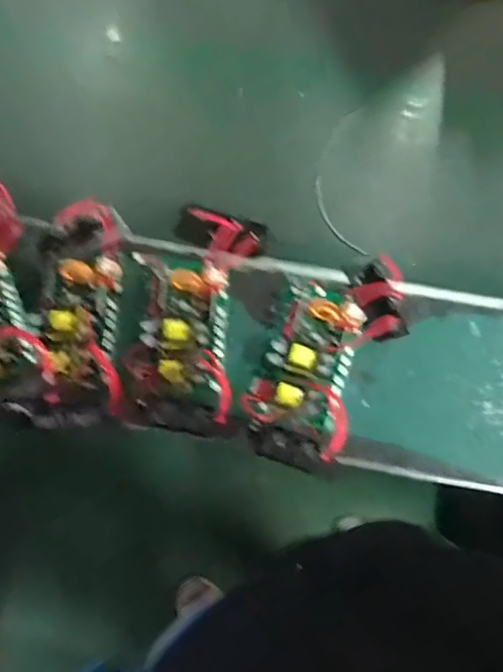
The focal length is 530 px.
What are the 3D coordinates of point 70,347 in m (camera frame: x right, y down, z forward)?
(-0.252, 0.017, 0.734)

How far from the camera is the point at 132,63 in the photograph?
3.957ft

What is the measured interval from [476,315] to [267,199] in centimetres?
69.0

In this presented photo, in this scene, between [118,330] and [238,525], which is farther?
[238,525]

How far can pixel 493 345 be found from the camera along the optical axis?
77.1 cm

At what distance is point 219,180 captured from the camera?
135.0cm

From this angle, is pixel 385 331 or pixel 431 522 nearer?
pixel 385 331

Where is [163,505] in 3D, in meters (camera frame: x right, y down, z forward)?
(-0.200, 0.384, 1.196)

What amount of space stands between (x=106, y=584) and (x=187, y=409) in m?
0.702

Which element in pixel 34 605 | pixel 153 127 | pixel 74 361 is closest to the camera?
pixel 74 361

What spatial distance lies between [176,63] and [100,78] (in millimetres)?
199

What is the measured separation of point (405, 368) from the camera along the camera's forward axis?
2.581 feet

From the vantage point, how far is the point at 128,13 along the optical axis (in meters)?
1.141

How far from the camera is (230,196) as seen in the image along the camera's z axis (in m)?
1.354

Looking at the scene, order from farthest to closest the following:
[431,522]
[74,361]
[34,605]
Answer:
[34,605] > [431,522] > [74,361]

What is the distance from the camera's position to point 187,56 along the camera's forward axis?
46.05 inches

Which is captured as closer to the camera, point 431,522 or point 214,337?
point 214,337

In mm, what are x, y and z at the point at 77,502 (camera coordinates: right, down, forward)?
(-393, 377, 1193)

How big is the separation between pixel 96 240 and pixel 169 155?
59.9 centimetres

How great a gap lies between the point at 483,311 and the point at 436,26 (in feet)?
2.645

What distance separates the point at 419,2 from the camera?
120.2 centimetres

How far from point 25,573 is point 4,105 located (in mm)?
1243

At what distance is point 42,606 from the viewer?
1460 mm
